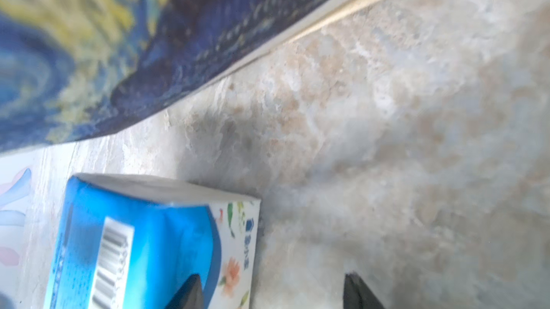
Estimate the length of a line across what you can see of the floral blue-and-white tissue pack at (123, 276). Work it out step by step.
Actual size ≈ 10.2 cm
Endpoints: (51, 269), (250, 289)
Size in the image = √((250 − 51)² + (289 − 269)²) = 200 px
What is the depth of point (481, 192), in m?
0.086
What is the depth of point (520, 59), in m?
0.085
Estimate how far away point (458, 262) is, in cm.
8.8
